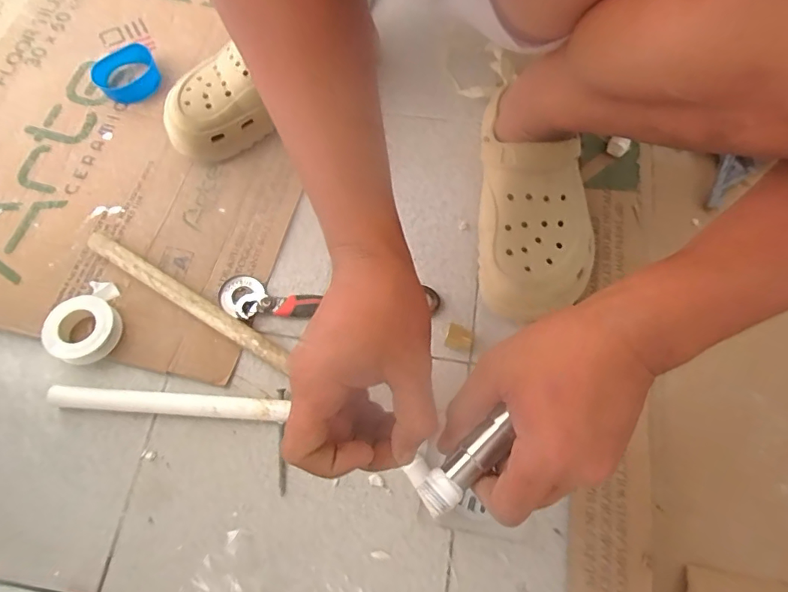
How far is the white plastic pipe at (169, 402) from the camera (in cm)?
46.1
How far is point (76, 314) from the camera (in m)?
0.467
